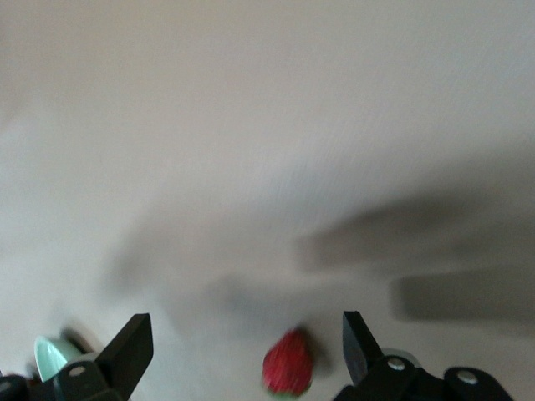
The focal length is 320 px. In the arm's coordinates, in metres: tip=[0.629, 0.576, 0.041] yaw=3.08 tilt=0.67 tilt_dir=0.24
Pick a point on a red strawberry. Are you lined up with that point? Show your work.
Red strawberry: pixel (288, 362)
Where the gripper would land if it went straight down: (289, 286)
Offset right in the image ≈ 0.011 m
Offset up in the image ≈ -0.039 m
Image right, in the arm's axes = (cos(yaw), sin(yaw)) = (cos(3.08), sin(3.08)) = (-0.998, 0.062)
Image up, in the arm's axes = (-sin(yaw), cos(yaw)) = (-0.062, -0.998)
Move = offset right · image right + offset up · image up = 0.011 · (-0.998, 0.062) + (-0.039) · (-0.062, -0.998) = (-0.009, 0.040) m
Target = tip + move = (0.629, 0.576) + (-0.009, 0.040) = (0.620, 0.616) m
Length of the move = √((-0.009)² + 0.040²) = 0.041 m
Lined up (within 0.02 m)? 0.041 ≥ 0.02, so no
